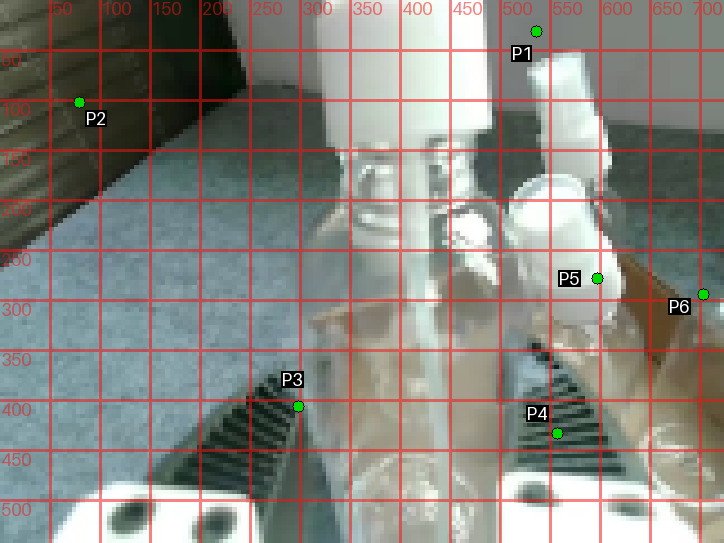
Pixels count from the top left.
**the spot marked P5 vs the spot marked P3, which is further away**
The spot marked P5

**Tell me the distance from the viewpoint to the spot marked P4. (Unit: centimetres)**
~9.4 cm

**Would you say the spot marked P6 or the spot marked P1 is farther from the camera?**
The spot marked P1

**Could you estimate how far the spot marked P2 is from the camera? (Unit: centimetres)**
~48.0 cm

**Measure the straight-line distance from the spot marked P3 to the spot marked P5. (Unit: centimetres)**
~8.6 cm

